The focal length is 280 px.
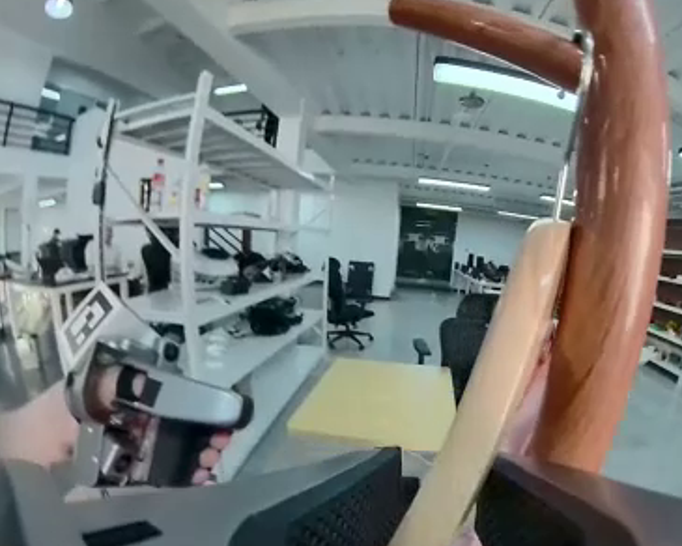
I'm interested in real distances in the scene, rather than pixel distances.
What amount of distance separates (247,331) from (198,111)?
1.408 metres

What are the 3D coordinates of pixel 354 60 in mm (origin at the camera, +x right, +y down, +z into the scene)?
(4, -1754, 2142)

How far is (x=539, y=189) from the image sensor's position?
13.849 feet

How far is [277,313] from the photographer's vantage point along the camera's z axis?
2281 mm

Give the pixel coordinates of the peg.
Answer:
(481, 19)

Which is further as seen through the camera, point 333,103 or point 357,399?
point 333,103

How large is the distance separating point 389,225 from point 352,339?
2360 millimetres

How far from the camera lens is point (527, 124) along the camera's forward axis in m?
2.480

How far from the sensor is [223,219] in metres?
1.320

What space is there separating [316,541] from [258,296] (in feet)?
5.480

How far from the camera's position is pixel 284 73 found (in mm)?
2446

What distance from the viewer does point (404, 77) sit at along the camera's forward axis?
2.275 metres

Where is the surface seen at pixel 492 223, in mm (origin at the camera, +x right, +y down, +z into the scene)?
(2806, -1018, 4840)

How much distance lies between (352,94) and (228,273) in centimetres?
219.3

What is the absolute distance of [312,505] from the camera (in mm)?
62

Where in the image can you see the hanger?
(488, 365)

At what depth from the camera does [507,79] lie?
1411 mm

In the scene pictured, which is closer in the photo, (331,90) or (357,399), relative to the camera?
(357,399)

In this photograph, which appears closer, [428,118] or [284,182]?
[284,182]
